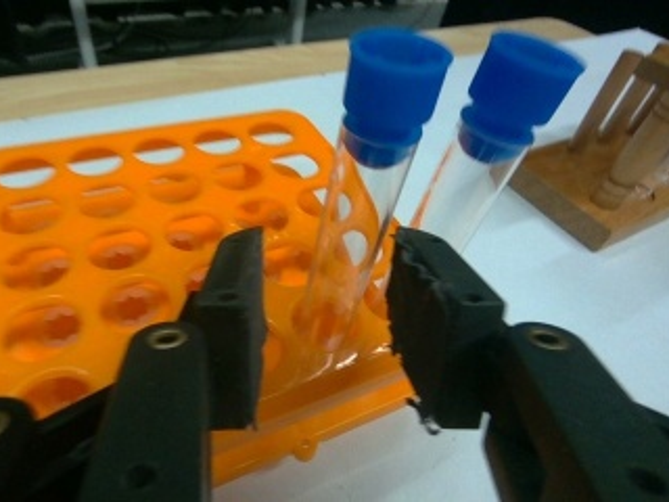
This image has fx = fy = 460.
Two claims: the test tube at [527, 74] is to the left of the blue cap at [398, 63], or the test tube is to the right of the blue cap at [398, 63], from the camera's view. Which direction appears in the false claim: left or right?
Left
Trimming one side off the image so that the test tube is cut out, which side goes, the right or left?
Right
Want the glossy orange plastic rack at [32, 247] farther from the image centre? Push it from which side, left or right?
Right
